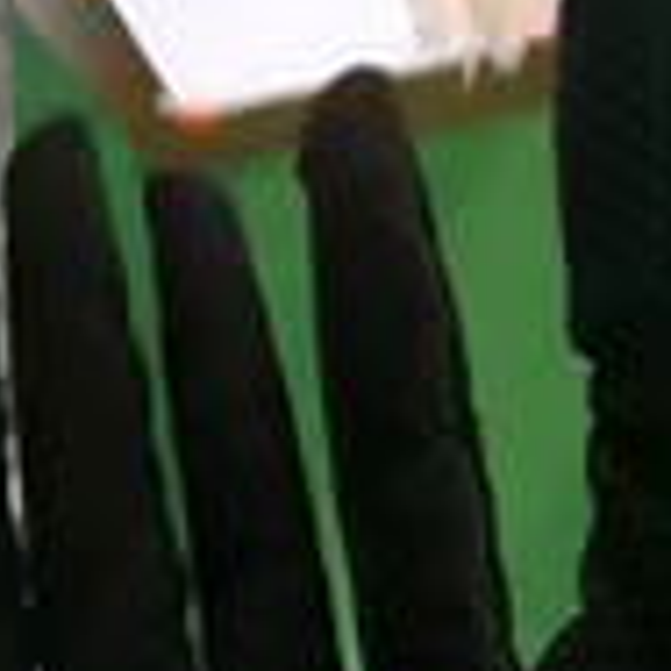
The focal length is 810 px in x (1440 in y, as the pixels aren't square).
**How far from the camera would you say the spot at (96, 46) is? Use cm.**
28.6 centimeters

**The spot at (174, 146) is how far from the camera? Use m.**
0.359 meters

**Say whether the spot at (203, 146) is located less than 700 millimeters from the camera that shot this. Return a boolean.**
true

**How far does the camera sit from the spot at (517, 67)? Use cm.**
34.3 centimeters

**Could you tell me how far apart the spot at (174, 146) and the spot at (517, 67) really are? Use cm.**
14.8 centimeters

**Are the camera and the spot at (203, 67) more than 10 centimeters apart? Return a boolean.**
true

